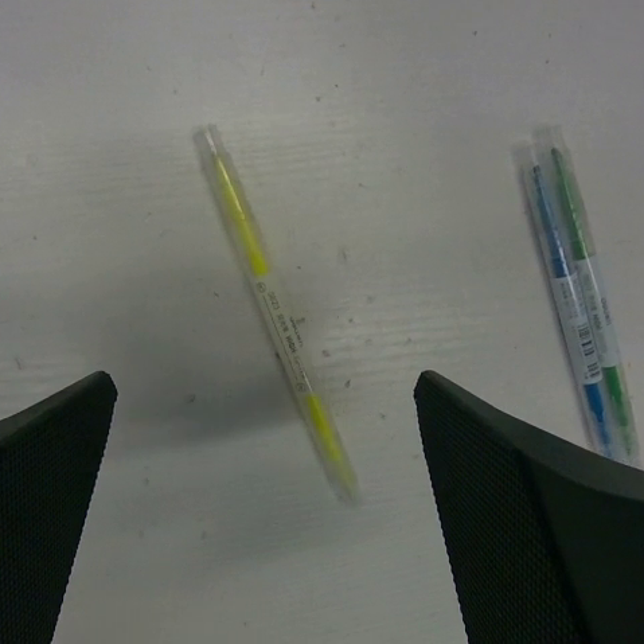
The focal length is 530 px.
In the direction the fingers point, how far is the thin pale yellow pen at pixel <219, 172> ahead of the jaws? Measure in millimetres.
81 millimetres

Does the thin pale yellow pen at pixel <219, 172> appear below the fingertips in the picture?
no

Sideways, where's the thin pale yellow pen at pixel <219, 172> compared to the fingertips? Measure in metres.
0.015 metres left

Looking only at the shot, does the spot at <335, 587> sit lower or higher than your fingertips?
lower

